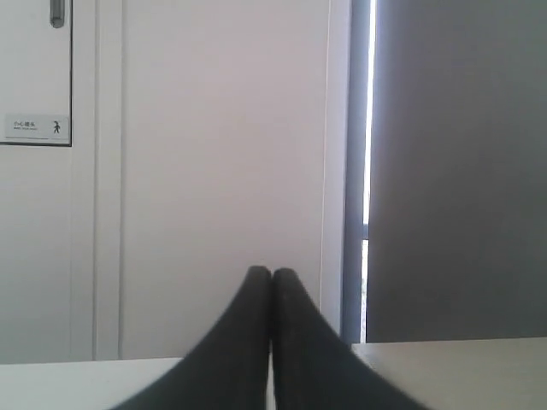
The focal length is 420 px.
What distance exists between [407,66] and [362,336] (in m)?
0.624

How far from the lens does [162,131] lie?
949 millimetres

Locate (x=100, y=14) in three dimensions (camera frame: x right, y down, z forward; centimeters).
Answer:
(-37.8, -37.8, 93.4)

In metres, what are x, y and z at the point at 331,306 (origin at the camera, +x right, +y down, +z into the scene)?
(0.136, 0.276, 0.975)

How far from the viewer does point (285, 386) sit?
64 millimetres

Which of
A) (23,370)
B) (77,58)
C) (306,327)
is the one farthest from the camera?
(77,58)

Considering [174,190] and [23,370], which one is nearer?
[23,370]

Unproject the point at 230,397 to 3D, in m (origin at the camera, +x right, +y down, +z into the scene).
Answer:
(-0.006, 0.030, 0.061)

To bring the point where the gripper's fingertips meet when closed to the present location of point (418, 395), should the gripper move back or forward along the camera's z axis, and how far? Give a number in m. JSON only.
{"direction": "forward", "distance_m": 0.496}

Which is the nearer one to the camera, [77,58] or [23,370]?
[23,370]

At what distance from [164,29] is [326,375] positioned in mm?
988

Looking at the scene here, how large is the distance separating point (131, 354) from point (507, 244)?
88.5 centimetres

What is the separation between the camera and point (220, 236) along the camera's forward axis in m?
0.963

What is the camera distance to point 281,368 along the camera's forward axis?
0.232 ft

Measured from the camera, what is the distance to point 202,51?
0.951 meters

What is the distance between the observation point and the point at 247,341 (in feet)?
0.260

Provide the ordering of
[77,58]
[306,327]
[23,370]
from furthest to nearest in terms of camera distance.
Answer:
[77,58], [23,370], [306,327]

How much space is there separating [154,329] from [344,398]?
972 mm

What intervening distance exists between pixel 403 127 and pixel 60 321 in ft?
2.868

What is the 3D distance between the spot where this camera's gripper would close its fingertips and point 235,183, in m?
0.851

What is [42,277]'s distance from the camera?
0.925 m

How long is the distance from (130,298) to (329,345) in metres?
0.952

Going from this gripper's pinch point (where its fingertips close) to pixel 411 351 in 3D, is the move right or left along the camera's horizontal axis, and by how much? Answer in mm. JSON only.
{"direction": "right", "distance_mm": 247}

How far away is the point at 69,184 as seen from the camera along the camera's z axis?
3.052 ft

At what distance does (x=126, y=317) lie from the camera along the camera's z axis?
3.089ft

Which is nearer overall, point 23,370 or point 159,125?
point 23,370

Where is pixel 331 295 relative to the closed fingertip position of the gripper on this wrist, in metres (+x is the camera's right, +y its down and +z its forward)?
(0.134, 0.219, 0.855)
